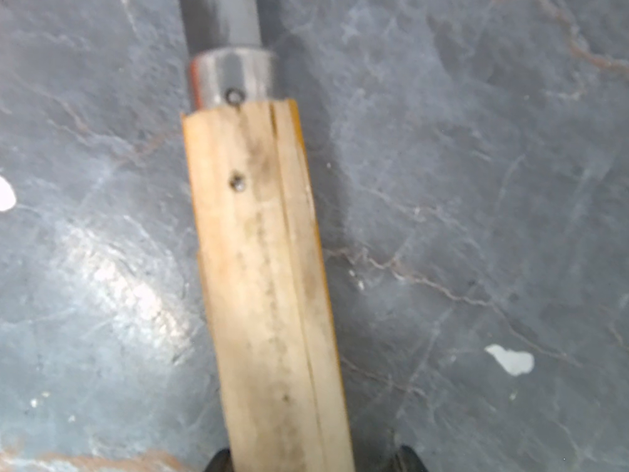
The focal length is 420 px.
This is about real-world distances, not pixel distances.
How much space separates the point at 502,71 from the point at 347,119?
0.033 meters

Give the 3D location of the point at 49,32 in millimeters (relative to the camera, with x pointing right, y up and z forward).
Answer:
(-52, 37, 82)

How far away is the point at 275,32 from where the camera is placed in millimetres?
83

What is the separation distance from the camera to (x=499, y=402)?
97 millimetres

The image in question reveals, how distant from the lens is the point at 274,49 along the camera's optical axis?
0.275ft

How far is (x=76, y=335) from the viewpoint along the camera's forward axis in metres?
0.092

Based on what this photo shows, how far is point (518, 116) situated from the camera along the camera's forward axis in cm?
8.7

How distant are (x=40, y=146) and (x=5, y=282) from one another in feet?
0.092

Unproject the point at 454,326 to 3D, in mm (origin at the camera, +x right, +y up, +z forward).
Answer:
(31, -19, 94)

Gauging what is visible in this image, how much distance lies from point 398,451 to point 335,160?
0.199 feet

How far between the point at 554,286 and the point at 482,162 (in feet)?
0.102

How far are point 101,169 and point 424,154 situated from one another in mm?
67

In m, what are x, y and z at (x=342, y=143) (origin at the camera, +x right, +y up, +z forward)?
(0.006, 0.018, 0.087)

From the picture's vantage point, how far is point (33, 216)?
0.087 meters

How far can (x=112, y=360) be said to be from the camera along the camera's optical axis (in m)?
0.093

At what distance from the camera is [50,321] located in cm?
9.1

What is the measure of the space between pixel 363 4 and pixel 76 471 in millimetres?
113

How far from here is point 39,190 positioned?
87 mm
